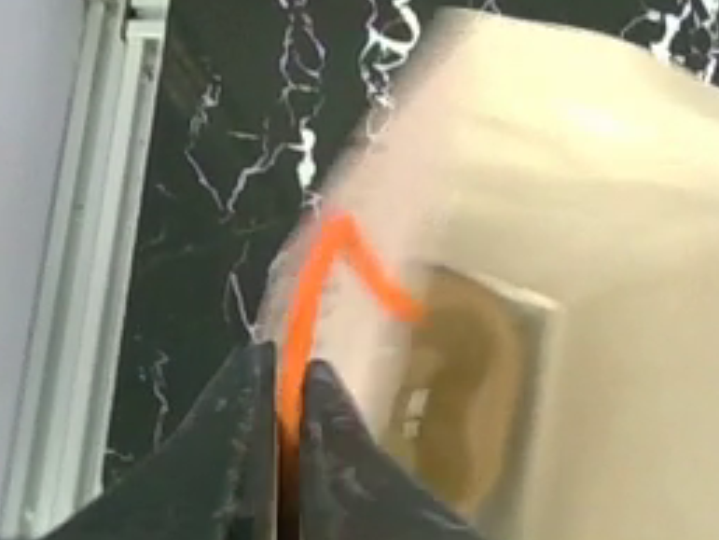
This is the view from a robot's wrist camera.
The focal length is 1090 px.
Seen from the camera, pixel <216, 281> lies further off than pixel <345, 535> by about 17 inches.
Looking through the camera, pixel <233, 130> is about 21 inches away.
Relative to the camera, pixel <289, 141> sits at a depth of 21 inches.
